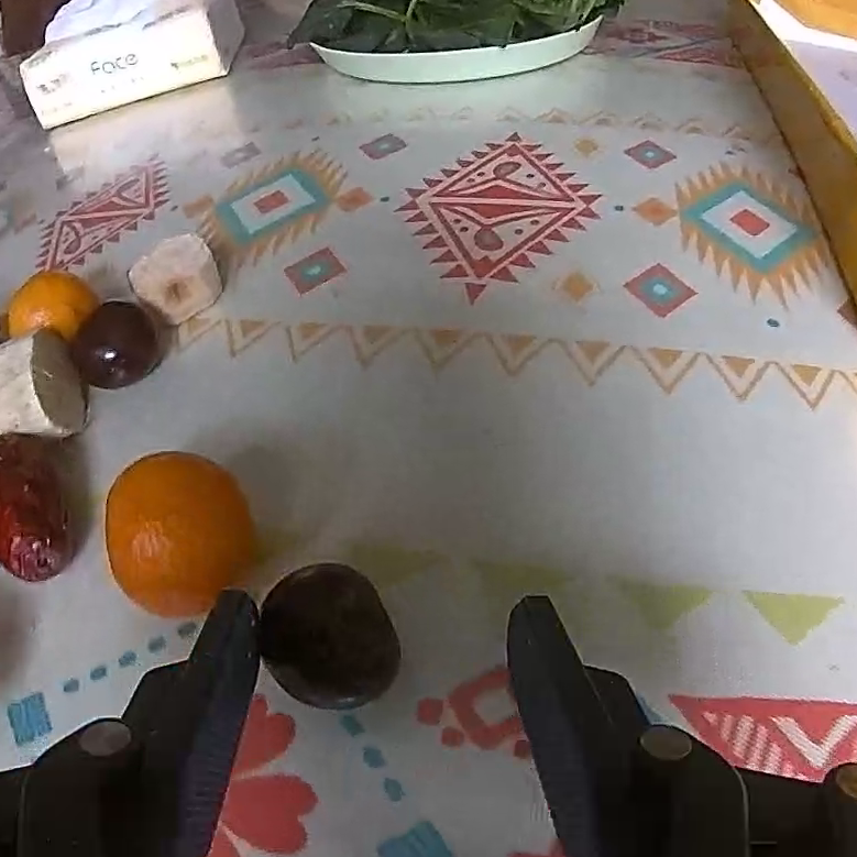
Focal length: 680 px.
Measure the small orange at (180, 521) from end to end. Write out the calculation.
Actual size ~ 3.4 cm
Endpoints: (180, 452), (180, 616)
Size in the image = 616 - 452 = 164 px
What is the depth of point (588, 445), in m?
0.160
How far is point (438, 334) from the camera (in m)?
0.193
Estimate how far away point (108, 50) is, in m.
0.353
